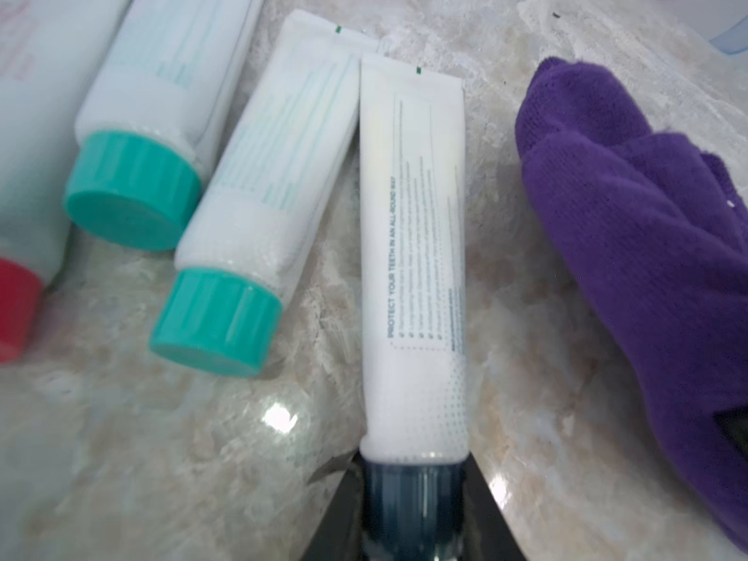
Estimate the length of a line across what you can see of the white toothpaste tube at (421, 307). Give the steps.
Actual size ≈ 3.1 cm
Edges: (362, 308), (463, 307)
Apparent size = √((463 − 362)² + (308 − 307)²) = 101 px
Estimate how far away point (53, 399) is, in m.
0.08
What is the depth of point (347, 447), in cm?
9.5
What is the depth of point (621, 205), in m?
0.09
